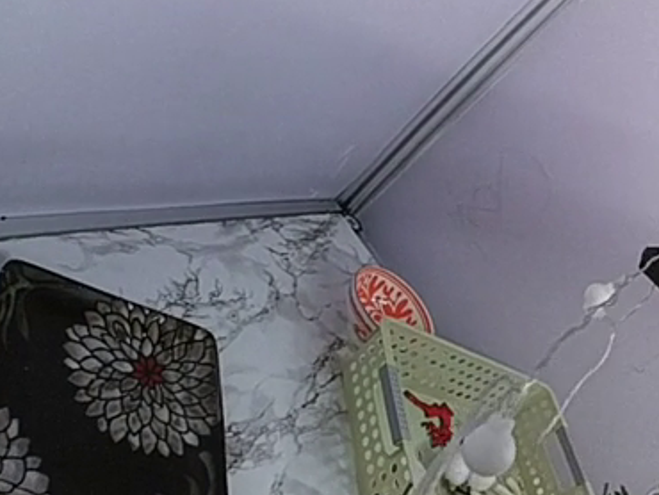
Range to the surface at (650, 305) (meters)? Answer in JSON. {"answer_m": 0.698}
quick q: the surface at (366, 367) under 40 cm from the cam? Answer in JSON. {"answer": false}
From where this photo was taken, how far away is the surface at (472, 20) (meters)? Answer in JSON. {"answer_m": 0.689}
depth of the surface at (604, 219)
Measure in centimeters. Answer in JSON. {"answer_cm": 72.4}
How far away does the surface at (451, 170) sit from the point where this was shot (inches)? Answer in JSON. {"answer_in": 33.2}
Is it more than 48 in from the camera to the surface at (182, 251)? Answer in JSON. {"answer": false}
